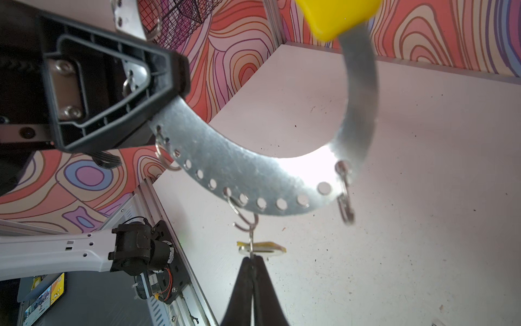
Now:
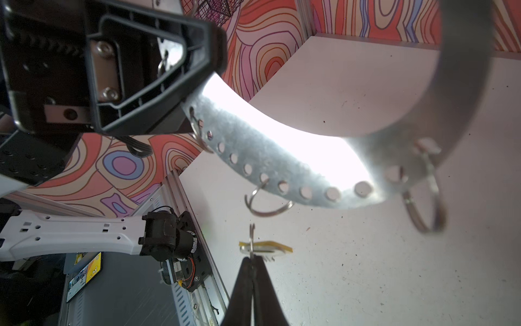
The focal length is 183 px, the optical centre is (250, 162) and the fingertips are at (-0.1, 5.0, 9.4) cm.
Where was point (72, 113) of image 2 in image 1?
[29, 131]
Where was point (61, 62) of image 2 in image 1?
[14, 78]
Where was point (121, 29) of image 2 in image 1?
[81, 48]
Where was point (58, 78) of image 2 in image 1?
[10, 95]
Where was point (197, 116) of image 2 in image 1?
[164, 134]
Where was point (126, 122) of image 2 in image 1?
[91, 141]
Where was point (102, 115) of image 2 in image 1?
[64, 133]
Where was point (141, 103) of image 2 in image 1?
[107, 122]
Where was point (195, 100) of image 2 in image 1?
[162, 119]
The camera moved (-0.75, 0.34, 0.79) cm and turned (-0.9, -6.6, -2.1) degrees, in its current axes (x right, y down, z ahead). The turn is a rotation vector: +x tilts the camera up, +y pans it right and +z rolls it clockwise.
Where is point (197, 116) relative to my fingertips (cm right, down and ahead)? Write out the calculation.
In image 1: (164, 134)
Lens distortion: small, but non-square pixels can throw off triangulation
Depth ≈ 8.2 cm
Right of the camera = (x - centre x) · depth / focal length = (197 - 250) · 8.2 / 183 = -2.4 cm
Down from the camera = (y - centre y) · depth / focal length = (116 - 162) · 8.2 / 183 = -2.1 cm
From the fingertips = (right, down, depth) - fingertips = (-2.4, -2.1, 8.2) - (-0.1, 5.0, 9.4) = (-2.3, -7.1, -1.2) cm
Would closing now pinch that exact spot? no
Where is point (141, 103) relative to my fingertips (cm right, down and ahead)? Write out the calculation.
In image 1: (107, 122)
Lens distortion: small, but non-square pixels can throw off triangulation
Depth ≈ 8.7 cm
Right of the camera ≈ -5.2 cm
Down from the camera ≈ -2.6 cm
From the fingertips = (right, down, depth) - fingertips = (-5.2, -2.6, 8.7) - (-0.1, 5.0, 9.4) = (-5.1, -7.6, -0.7) cm
Would closing now pinch that exact spot? no
